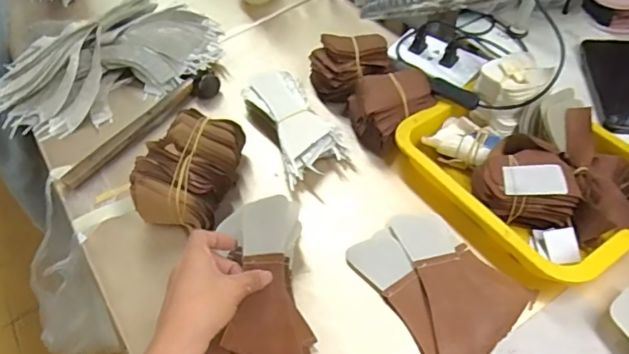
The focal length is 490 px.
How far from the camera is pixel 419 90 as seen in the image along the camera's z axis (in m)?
0.59

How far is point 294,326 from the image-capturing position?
1.497 ft

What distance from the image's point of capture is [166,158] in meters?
0.53

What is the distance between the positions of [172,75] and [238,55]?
0.11m

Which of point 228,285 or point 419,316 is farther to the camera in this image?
point 419,316

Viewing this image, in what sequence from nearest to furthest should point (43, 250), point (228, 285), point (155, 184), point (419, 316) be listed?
point (228, 285) < point (419, 316) < point (155, 184) < point (43, 250)

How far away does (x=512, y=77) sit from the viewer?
553 mm

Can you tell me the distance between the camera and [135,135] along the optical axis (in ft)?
2.11

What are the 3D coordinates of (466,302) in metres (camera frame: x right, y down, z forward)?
(0.145, 0.120, 0.471)

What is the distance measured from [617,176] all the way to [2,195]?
4.876 ft

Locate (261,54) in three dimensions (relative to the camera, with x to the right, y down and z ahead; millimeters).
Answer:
(-83, -191, 759)

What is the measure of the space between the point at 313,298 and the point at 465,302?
0.15 meters

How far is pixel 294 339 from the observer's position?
452 millimetres

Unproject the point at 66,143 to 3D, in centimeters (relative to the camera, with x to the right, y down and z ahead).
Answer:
(-33.9, -4.6, 66.0)

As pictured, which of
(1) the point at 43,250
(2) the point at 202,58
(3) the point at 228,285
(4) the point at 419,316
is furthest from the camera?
(2) the point at 202,58

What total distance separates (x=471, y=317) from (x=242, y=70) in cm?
47.4

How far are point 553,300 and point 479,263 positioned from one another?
7.3 centimetres

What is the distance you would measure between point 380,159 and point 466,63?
7.19 inches

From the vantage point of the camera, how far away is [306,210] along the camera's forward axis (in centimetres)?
56.8

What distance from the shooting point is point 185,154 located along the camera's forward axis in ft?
1.77

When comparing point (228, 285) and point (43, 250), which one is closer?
point (228, 285)

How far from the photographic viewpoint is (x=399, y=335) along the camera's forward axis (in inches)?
18.31

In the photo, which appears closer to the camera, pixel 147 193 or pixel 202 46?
pixel 147 193
